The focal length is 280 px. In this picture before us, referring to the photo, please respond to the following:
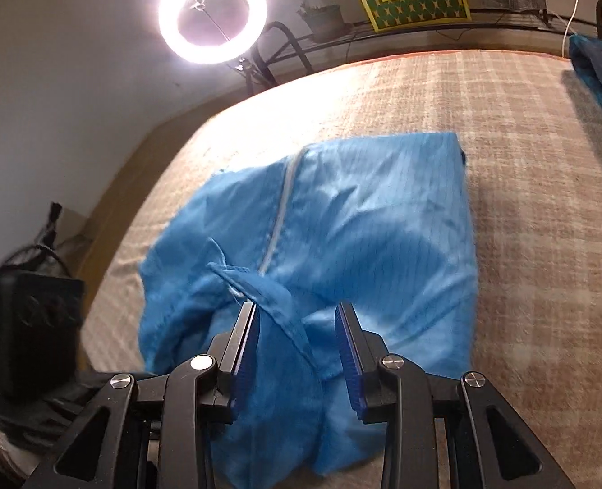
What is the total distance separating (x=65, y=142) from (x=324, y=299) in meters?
2.624

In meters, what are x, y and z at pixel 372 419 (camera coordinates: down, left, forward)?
(0.052, -0.021, 0.069)

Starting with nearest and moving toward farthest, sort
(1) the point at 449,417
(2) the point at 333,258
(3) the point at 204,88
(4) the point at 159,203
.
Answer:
(1) the point at 449,417 < (2) the point at 333,258 < (4) the point at 159,203 < (3) the point at 204,88

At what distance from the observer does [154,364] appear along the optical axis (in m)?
0.191

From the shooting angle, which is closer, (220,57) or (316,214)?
(316,214)

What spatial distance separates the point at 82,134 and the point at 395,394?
2697 mm

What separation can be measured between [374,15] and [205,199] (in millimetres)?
884

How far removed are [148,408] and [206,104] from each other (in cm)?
226.2

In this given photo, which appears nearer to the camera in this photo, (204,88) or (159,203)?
(159,203)

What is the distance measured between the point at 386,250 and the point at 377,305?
0.031 m

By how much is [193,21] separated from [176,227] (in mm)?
587

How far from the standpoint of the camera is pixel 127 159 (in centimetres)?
210.5

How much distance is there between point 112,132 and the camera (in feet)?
6.247

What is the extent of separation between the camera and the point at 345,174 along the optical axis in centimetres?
19.4

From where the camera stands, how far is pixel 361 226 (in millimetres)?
164

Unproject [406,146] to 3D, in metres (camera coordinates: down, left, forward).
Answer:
(-0.071, -0.078, 0.184)

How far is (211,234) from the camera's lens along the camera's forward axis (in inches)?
9.50

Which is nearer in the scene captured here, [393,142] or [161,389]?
[161,389]

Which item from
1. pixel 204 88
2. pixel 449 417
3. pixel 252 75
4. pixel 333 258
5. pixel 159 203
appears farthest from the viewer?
pixel 204 88

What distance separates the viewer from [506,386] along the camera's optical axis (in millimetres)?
113

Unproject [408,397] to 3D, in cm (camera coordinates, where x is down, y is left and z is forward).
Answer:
(4.1, -2.9, 6.3)

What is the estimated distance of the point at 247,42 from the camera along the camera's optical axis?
22.20 inches

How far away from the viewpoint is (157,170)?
1682 mm
